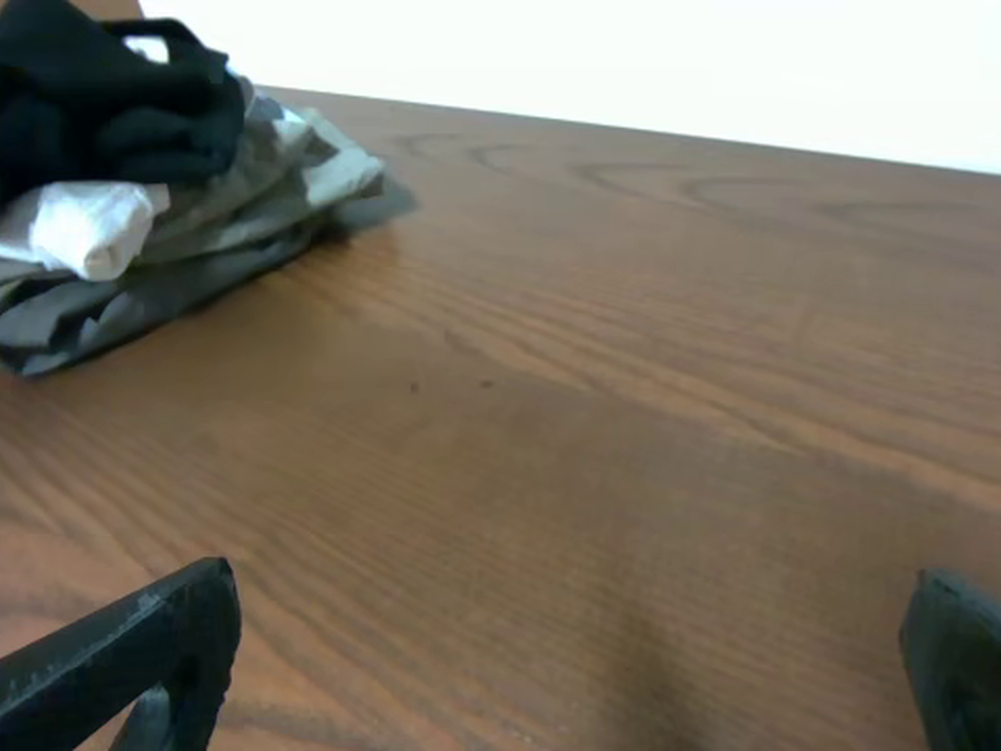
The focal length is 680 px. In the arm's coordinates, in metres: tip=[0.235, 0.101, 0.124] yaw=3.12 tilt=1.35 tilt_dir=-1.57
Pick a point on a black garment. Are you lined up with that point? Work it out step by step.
Black garment: at (38, 94)
Spot straight below the gripper: below the image
Offset right in the image ≈ -0.285 m
Offset up in the image ≈ 0.315 m
Image right, in the arm's axes = (cos(yaw), sin(yaw)) = (cos(3.12), sin(3.12)) = (-1.000, 0.022)
Image up, in the arm's axes = (-sin(yaw), cos(yaw)) = (-0.022, -1.000)
Move = offset right × image right + offset up × image up = -0.285 × (-1.000, 0.022) + 0.315 × (-0.022, -1.000) = (0.278, -0.321) m
Target = tip + move = (0.235, 0.101) + (0.278, -0.321) = (0.513, -0.220) m
Distance to move = √(0.278² + (-0.321)²) = 0.425 m
Lined up (within 0.02 m)? 0.425 ≥ 0.02, so no
